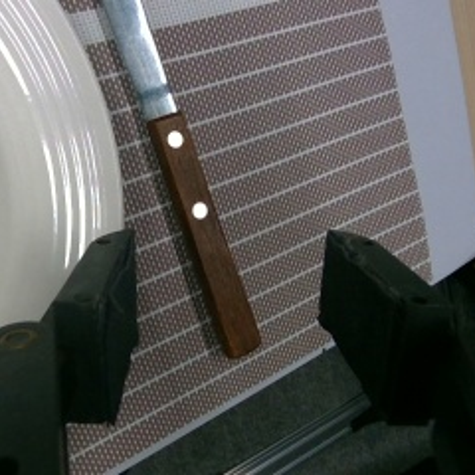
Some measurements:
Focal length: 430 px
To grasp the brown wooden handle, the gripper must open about 13 millimetres.
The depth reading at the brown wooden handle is 168 millimetres.
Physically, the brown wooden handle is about 97 millimetres in length.
